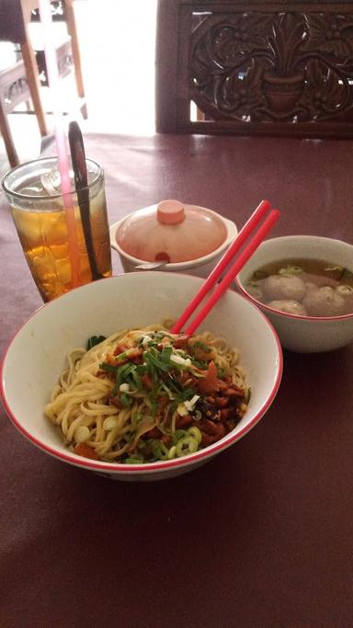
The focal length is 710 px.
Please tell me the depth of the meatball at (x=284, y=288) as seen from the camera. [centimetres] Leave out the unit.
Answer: 55.9
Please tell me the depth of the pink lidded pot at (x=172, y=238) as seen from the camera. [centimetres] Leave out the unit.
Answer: 55.5
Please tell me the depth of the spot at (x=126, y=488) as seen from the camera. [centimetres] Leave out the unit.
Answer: 46.0
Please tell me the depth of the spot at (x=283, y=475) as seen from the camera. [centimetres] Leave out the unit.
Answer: 46.5
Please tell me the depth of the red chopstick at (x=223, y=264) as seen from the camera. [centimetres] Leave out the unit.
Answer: 52.1
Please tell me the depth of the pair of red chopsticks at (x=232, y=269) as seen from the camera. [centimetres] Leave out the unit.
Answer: 51.6
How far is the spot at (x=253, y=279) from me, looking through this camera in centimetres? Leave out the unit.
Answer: 57.0
